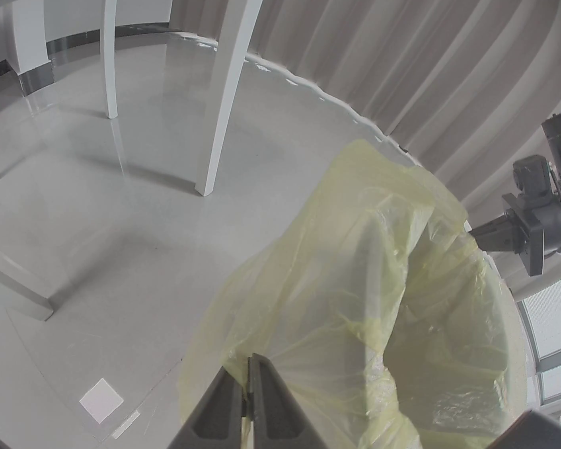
> depth of point (327,151)
~64.0cm
> depth of point (250,98)
~67.7cm
> depth of point (339,81)
~97.6cm
